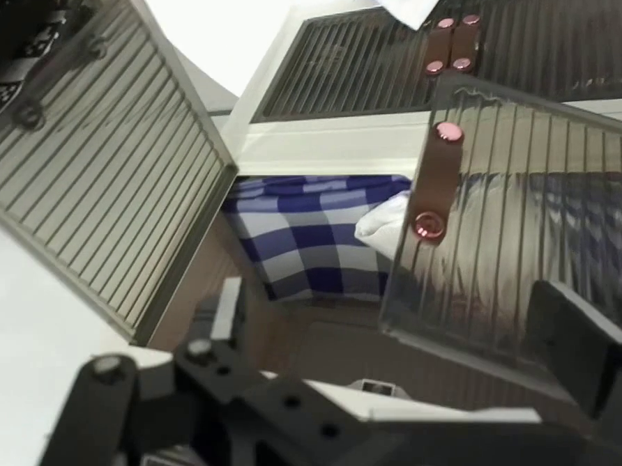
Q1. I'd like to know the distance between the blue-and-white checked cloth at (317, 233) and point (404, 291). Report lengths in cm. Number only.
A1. 20.2

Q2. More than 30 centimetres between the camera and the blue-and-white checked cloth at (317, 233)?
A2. yes

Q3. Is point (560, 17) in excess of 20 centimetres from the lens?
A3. yes

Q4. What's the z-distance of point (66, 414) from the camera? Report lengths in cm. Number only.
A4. 9.1

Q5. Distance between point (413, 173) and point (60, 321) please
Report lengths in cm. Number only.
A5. 90.3

